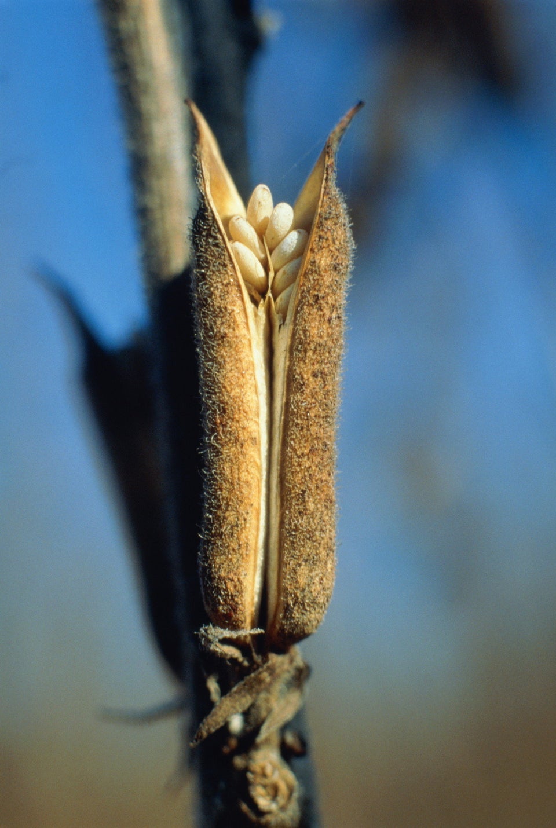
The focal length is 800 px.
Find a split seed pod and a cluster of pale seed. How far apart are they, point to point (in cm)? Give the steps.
Split seed pod: pixel (267, 396), depth ~ 4.3 cm
Cluster of pale seed: pixel (275, 242), depth ~ 4.3 cm
Gap across the image ~ 0.8 cm
Depth gap = 4.3 - 4.3 = 0.0 cm
Straight-line distance = sqrt(gap across the image**2 + depth gap**2) = sqrt(0.8**2 + 0.0**2) = 0.8 cm
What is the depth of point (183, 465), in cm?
4.5
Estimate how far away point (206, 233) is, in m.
0.040
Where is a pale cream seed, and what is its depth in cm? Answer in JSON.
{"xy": [250, 267], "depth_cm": 4.2}
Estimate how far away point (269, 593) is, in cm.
4.2
